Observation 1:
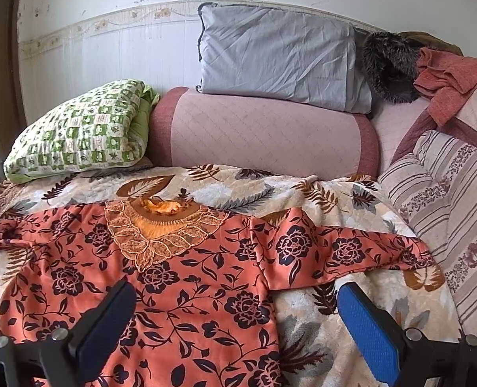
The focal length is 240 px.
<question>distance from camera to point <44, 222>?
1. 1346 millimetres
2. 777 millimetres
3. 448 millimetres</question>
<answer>3. 448 millimetres</answer>
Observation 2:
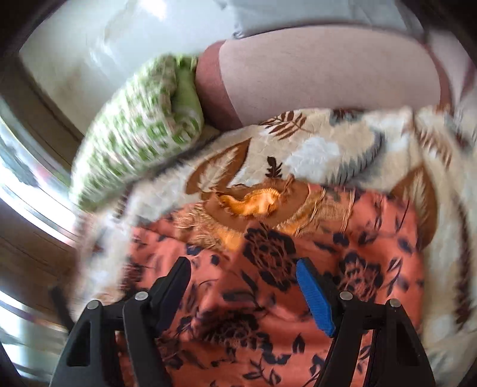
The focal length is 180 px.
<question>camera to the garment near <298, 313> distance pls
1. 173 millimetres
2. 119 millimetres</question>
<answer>1. 173 millimetres</answer>
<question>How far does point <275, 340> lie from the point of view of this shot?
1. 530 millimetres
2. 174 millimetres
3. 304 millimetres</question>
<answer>2. 174 millimetres</answer>
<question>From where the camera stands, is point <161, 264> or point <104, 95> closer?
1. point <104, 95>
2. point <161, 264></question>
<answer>2. point <161, 264></answer>
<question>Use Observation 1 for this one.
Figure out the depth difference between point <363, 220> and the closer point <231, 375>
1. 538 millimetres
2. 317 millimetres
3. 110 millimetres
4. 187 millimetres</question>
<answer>2. 317 millimetres</answer>
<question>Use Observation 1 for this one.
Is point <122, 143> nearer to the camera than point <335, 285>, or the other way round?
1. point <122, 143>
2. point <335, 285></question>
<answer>2. point <335, 285></answer>
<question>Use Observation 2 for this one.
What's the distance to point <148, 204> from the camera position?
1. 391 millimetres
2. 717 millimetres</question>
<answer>1. 391 millimetres</answer>
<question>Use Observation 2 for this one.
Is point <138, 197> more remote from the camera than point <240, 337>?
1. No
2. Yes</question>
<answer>2. Yes</answer>
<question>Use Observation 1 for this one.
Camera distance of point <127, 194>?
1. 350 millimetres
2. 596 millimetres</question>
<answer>2. 596 millimetres</answer>
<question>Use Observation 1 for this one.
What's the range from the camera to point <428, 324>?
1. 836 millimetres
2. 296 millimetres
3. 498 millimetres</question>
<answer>2. 296 millimetres</answer>
